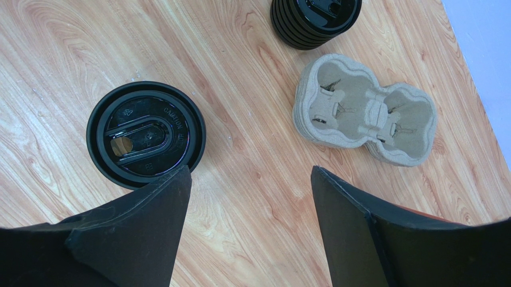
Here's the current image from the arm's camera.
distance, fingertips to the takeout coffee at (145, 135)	96 mm
